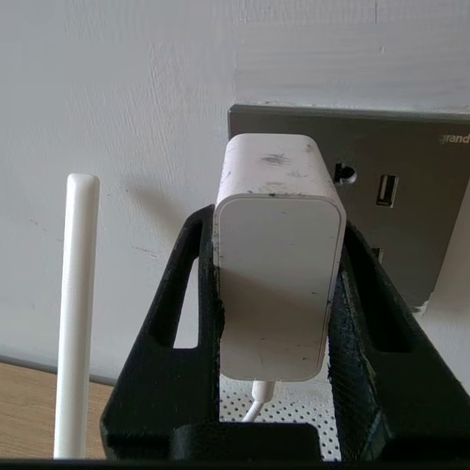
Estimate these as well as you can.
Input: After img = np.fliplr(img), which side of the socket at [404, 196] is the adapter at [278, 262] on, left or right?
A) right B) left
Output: A
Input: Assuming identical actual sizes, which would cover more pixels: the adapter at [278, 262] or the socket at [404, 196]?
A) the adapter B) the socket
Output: A
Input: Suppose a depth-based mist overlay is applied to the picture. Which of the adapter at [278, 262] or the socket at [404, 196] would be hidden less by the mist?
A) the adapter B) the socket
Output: A
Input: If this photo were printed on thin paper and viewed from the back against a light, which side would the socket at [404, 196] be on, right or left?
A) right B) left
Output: B
